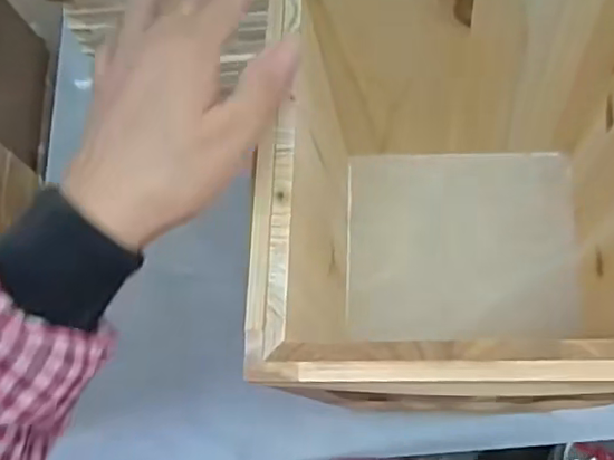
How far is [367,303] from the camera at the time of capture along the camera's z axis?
20.50 inches

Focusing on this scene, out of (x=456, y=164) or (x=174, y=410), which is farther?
(x=174, y=410)

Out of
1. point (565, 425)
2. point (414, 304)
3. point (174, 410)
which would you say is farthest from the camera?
point (174, 410)

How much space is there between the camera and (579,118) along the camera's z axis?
19.37 inches

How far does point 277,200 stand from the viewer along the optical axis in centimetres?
34.1

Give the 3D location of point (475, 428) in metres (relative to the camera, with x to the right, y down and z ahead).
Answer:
(0.168, 0.197, 0.657)

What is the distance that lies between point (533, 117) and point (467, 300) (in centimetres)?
15.0

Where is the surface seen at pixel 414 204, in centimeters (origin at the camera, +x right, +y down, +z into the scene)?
(8.9, -2.0, 54.2)

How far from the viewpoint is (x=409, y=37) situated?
1.394 ft

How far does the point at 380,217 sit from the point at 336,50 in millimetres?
152

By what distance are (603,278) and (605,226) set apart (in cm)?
3.7

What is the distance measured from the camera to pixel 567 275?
49.9 centimetres

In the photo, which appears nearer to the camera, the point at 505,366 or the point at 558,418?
the point at 505,366

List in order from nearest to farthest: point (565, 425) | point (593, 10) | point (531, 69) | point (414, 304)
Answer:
point (593, 10) → point (531, 69) → point (414, 304) → point (565, 425)

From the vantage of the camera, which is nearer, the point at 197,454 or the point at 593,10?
the point at 593,10

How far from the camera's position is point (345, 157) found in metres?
0.557

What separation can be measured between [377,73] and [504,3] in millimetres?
101

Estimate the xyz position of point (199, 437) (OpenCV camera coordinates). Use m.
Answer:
(-0.105, 0.206, 0.691)

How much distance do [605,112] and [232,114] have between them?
28.1cm

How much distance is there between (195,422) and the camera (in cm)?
69.4

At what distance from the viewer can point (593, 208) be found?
1.555ft

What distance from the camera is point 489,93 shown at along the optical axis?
47.3cm

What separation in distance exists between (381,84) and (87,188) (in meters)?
0.243
